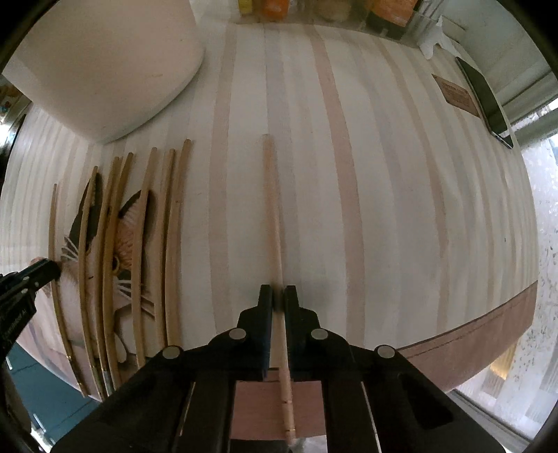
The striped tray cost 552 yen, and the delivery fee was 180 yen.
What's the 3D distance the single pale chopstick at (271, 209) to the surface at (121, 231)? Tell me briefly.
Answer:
The distance from the single pale chopstick at (271, 209) to the surface at (121, 231) is 12.7 centimetres.
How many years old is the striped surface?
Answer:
Can't tell from the photo.
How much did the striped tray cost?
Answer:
The striped tray cost 552 yen.
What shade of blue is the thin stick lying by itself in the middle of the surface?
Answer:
It's light brown, not blue.
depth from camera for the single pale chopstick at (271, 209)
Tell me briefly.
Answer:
In camera coordinates, the single pale chopstick at (271, 209) has a depth of 14.4 centimetres.
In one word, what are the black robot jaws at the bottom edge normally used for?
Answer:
Grasping
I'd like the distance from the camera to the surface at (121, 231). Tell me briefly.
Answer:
From the lens, the surface at (121, 231) is about 14.4 centimetres away.
